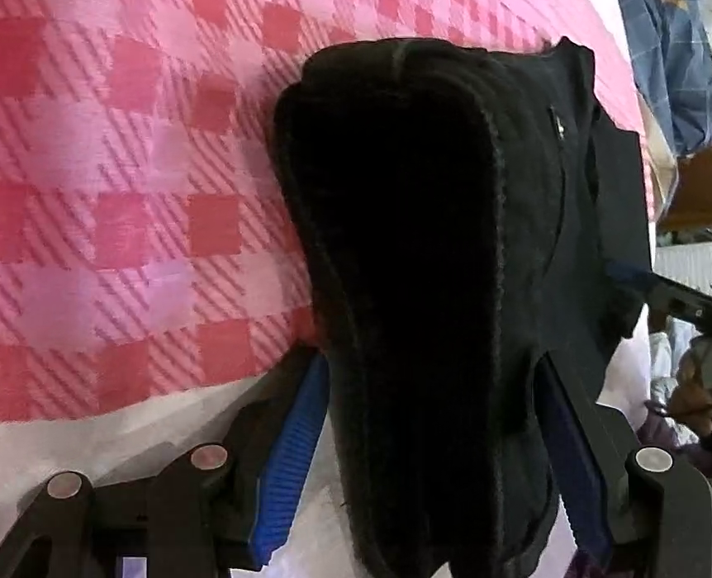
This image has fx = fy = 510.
Which would the camera see as farther away: the blue garment at (666, 65) or the pink checked sheet at (14, 40)?
=> the blue garment
Tell me how far into the scene point (408, 88) sits, measured from the camera.
=> 9.6 centimetres
Distance of point (375, 415) from the lens?
=> 12.9 centimetres
More than 4 centimetres between the camera and the pants at (427, 263)? (yes/no)
=> yes
Quick one: depth of point (206, 101)?
=> 9.9 centimetres
If you measured from the camera, would point (491, 395) or point (590, 319) be closer?
=> point (491, 395)
is point (42, 418) closer than 11 centimetres to the camera
(yes/no)
=> yes
